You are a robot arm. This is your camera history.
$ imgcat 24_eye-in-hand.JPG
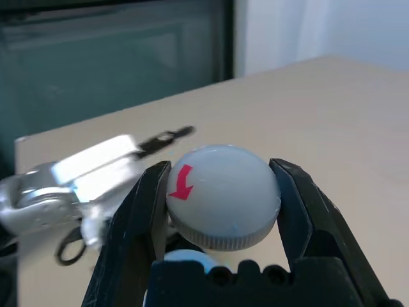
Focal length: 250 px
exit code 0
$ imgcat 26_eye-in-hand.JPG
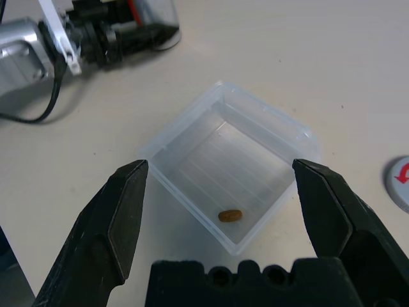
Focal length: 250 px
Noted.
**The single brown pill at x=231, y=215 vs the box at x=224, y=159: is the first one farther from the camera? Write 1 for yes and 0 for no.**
0

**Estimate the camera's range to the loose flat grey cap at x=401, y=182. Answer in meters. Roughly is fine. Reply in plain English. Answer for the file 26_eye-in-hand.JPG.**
Close to 0.20 m.

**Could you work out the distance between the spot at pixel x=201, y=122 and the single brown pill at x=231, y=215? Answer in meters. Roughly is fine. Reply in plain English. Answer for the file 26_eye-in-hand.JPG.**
Roughly 0.11 m.

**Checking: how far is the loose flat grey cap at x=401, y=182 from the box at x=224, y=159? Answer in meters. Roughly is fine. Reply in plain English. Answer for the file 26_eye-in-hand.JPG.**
approx 0.15 m

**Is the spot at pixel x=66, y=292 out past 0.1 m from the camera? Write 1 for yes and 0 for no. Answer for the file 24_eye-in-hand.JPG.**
1

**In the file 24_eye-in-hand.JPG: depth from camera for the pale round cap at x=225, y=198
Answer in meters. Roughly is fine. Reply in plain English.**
Estimated at 0.11 m.

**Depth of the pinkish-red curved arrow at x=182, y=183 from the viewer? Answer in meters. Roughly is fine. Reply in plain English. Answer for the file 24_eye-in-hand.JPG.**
The pinkish-red curved arrow at x=182, y=183 sits about 0.11 m away.

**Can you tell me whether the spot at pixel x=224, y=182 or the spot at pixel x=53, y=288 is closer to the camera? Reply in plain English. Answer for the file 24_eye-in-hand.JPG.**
The spot at pixel x=224, y=182 is closest.

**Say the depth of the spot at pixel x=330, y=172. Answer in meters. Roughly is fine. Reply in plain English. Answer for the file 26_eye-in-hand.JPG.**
Somewhere near 0.10 m.

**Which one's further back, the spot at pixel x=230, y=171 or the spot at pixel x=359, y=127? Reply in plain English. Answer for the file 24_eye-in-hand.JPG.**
I think the spot at pixel x=359, y=127.

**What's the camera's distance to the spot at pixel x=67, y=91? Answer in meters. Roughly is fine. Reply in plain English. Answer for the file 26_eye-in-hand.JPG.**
That's 0.37 m.

